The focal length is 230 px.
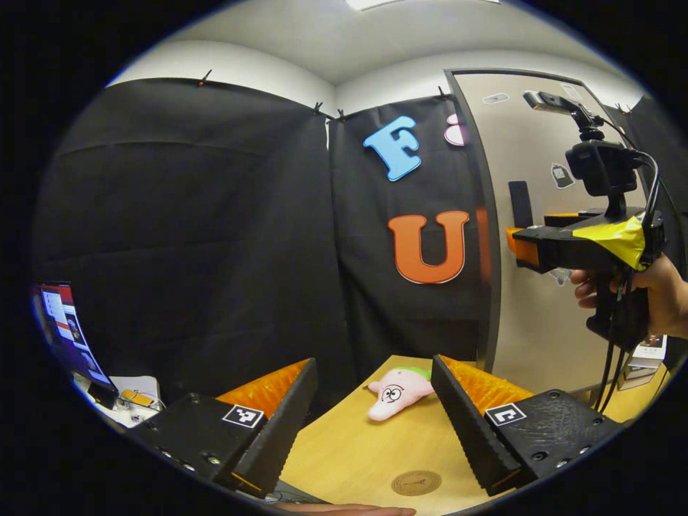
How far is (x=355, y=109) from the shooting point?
1.001 m

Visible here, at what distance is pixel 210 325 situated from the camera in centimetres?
67.0

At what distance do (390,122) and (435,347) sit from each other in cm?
113.7

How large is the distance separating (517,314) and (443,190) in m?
0.642

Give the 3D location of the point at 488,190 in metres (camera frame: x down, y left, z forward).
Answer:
(-0.122, -0.219, 0.289)

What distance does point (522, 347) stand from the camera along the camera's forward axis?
0.269 meters

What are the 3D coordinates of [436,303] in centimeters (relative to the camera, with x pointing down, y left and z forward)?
(19.1, -33.3, 77.5)

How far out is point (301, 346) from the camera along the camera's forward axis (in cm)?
85.3

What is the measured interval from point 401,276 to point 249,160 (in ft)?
2.552

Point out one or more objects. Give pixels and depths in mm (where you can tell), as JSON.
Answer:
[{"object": "wooden table", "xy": [360, 451]}, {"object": "coaster", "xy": [416, 482]}, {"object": "pink plush toy", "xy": [397, 392], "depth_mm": 494}]

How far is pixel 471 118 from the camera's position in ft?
0.942

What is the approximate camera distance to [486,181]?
28.9cm

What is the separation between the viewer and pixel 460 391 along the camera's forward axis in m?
0.084

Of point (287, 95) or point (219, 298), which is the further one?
point (287, 95)

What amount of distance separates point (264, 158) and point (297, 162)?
5.87 inches

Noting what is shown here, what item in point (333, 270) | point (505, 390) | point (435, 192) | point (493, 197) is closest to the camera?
point (505, 390)

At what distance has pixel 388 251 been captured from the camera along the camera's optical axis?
0.879 meters

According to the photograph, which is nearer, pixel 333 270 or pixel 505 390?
pixel 505 390
